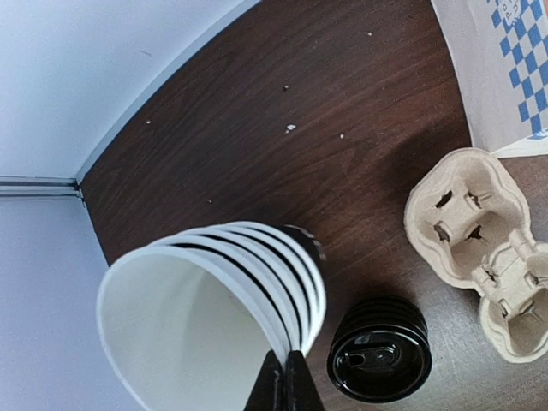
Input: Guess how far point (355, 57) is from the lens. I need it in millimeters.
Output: 267 mm.
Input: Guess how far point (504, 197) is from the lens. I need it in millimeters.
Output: 194 mm.
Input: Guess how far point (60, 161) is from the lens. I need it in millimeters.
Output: 395 mm.
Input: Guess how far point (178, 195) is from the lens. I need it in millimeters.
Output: 349 mm.
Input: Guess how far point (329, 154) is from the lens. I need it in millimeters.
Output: 284 mm.
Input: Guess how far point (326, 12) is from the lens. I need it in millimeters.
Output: 273 mm.
